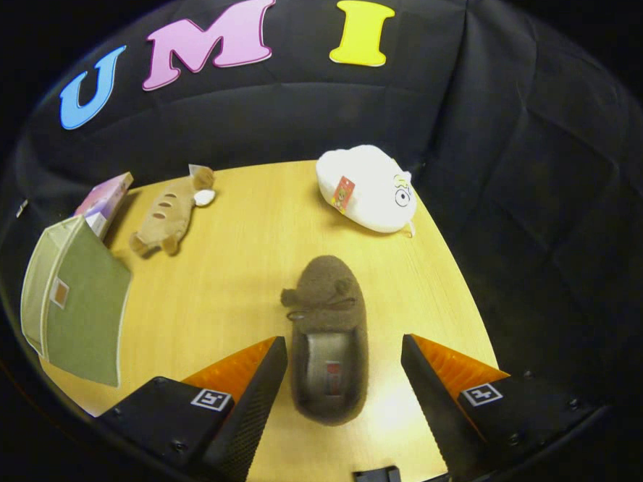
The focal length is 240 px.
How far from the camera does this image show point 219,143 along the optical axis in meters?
0.588

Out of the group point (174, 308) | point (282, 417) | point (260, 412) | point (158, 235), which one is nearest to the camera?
point (260, 412)

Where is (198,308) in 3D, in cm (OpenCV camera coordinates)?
(-19.0, 11.5, 31.3)

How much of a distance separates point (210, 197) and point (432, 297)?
0.482 meters

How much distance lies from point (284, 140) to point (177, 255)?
0.467 metres

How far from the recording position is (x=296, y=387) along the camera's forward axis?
18.3cm

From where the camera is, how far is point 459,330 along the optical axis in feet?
0.887

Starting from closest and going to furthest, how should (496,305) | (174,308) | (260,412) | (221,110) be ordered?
(260,412)
(174,308)
(221,110)
(496,305)

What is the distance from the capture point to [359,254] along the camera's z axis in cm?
38.2

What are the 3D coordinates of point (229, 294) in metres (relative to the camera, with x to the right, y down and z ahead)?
(-0.141, 0.091, 0.331)

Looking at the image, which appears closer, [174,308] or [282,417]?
[282,417]

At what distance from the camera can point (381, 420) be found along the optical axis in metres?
0.185

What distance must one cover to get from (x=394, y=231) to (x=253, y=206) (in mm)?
286

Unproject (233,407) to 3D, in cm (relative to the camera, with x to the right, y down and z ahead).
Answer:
(-3.7, 7.4, 6.6)

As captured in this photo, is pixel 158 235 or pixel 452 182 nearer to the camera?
pixel 158 235

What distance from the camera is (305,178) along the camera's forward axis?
0.542m

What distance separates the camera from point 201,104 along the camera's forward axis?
0.480 meters

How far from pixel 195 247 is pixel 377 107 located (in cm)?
65.1

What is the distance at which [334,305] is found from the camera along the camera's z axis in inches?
9.09

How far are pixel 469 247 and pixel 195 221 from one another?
818 mm

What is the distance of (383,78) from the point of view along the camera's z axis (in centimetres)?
51.7

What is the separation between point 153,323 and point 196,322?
90 mm

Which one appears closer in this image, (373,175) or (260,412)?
(260,412)
